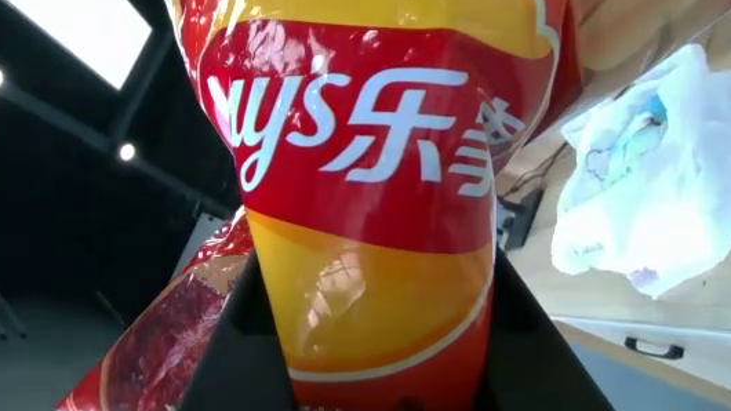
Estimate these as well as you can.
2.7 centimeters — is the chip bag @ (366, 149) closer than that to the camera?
no
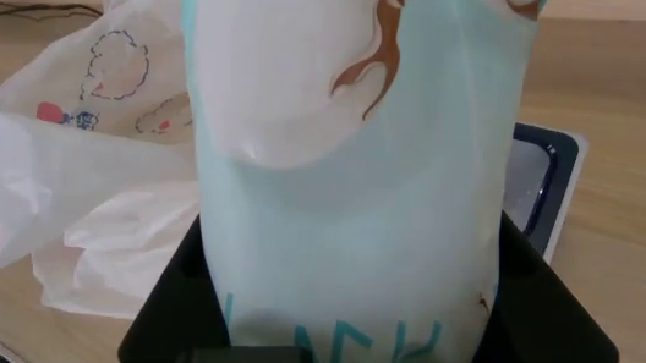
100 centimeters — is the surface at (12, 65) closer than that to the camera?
yes
